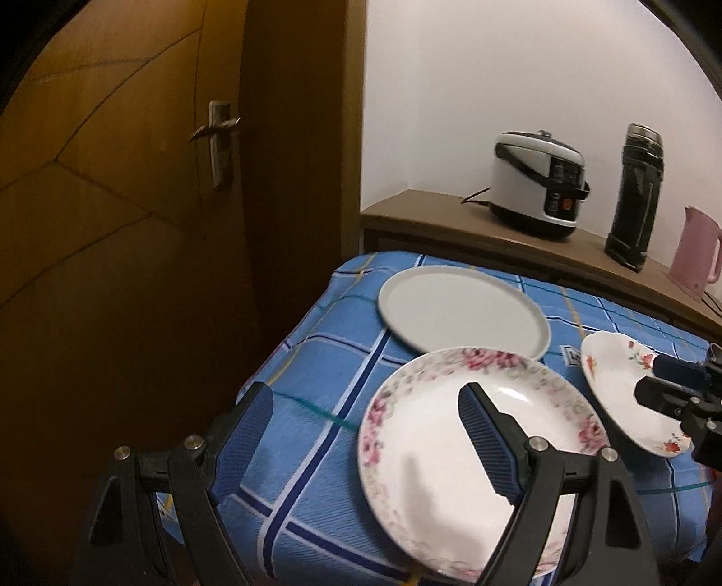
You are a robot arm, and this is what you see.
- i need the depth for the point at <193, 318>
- 0.42 m or so.
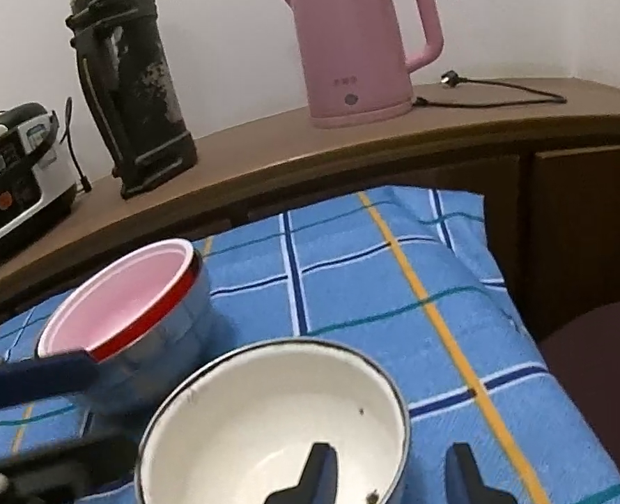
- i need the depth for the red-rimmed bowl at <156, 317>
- 0.20 m or so.
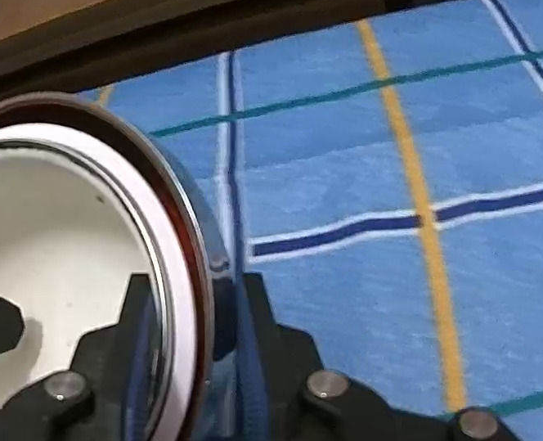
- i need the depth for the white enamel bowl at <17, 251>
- 0.15 m or so.
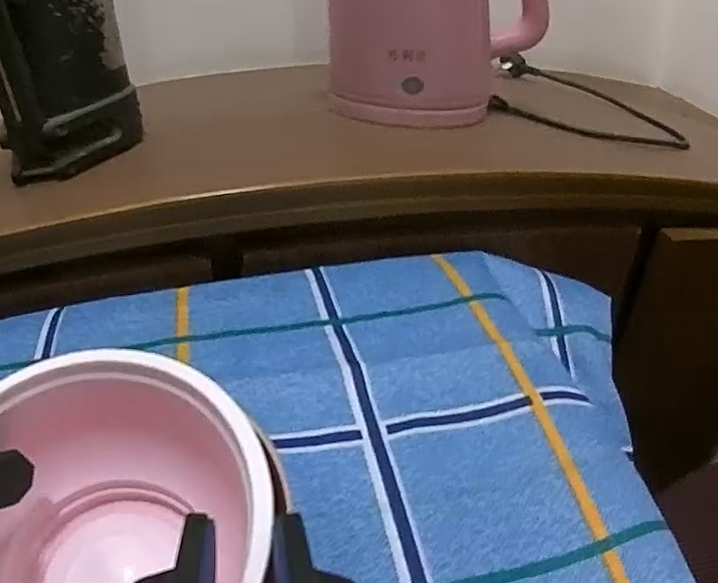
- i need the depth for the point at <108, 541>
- 0.15 m or so.
